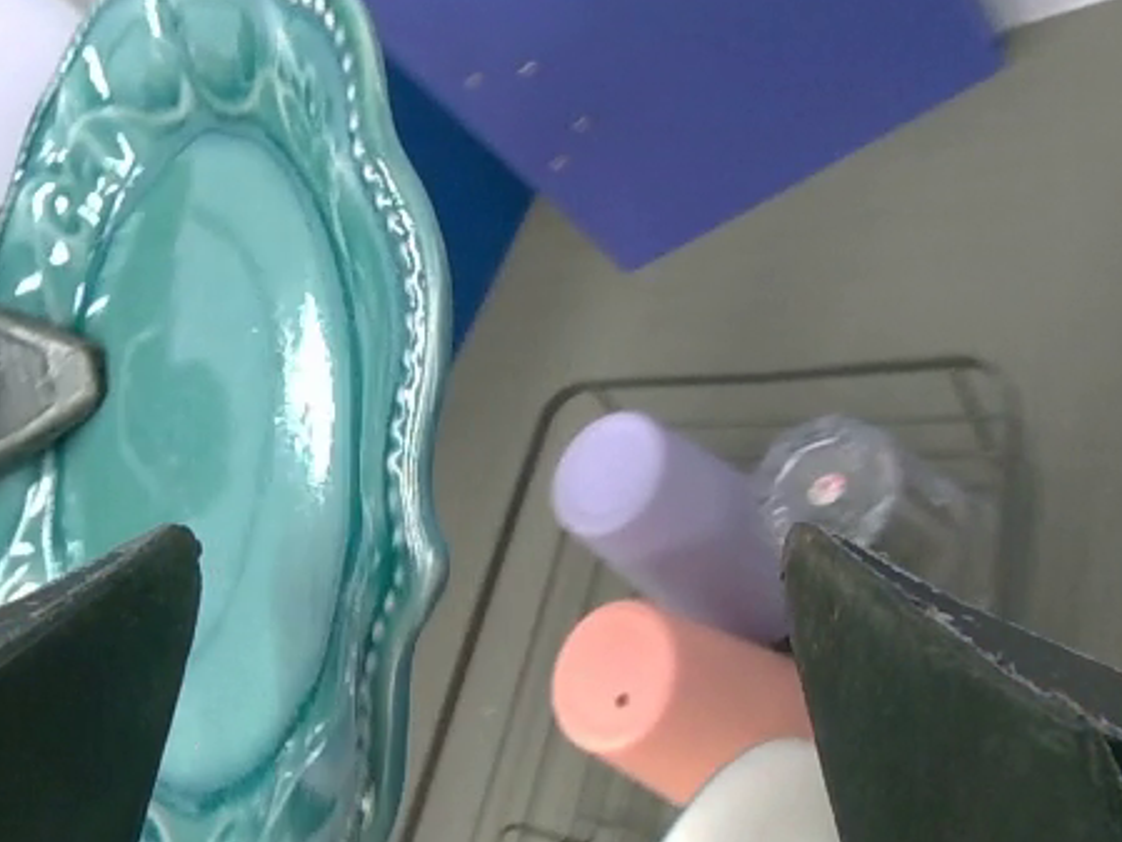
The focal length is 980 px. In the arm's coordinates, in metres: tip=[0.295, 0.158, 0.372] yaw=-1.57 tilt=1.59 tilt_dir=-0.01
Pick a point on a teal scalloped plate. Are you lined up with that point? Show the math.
Teal scalloped plate: pixel (218, 213)
Going straight down, the gripper lands at: (490, 543)
Offset right in the picture ≈ -0.044 m
Offset up in the picture ≈ 0.080 m
Picture right, in the arm's axes = (cos(yaw), sin(yaw)) = (cos(-1.57), sin(-1.57)) = (0.001, -1.000)
Picture up, in the arm's axes = (-sin(yaw), cos(yaw)) = (1.000, 0.001)
Move = offset right * picture right + offset up * picture up = -0.044 * (0.001, -1.000) + 0.080 * (1.000, 0.001) = (0.080, 0.044) m
Goal = tip + move = (0.295, 0.158) + (0.080, 0.044) = (0.375, 0.202) m
Distance to move = sqrt(0.080^2 + 0.044^2) = 0.091 m
Lined up (within 0.02 m)? 0.091 >= 0.02, so no
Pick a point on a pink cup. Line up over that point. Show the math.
Pink cup: pixel (660, 695)
Going straight down, the gripper lands at: (490, 543)
Offset right in the picture ≈ -0.091 m, after correcting for the viewing angle (in raw pixels, the point is right of the landing spot)
Offset up in the picture ≈ 0.074 m, after correcting for the viewing angle (in raw pixels, the point is below the landing spot)
Picture right, in the arm's axes = (cos(yaw), sin(yaw)) = (cos(-1.57), sin(-1.57)) = (0.001, -1.000)
Picture up, in the arm's axes = (-sin(yaw), cos(yaw)) = (1.000, 0.001)
Move = offset right * picture right + offset up * picture up = -0.091 * (0.001, -1.000) + 0.074 * (1.000, 0.001) = (0.074, 0.091) m
Goal = tip + move = (0.295, 0.158) + (0.074, 0.091) = (0.369, 0.249) m
Distance to move = sqrt(0.074^2 + 0.091^2) = 0.117 m
Lined up before the move (within 0.02 m)? 0.117 >= 0.02, so no
